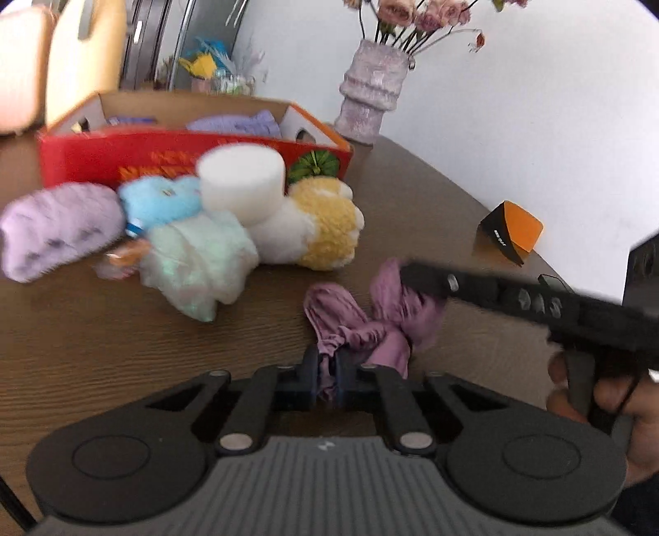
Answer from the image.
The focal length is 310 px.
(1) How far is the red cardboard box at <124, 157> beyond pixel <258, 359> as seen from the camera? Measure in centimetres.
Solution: 4.2
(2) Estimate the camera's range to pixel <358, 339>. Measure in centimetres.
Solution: 15.5
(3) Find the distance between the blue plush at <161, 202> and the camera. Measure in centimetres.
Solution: 19.8
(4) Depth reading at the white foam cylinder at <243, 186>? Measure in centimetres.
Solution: 18.2
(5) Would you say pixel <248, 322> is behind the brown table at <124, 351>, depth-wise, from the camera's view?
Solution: Yes.
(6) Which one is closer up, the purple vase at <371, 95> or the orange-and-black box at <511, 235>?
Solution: orange-and-black box
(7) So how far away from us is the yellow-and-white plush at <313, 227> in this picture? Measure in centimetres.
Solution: 21.8
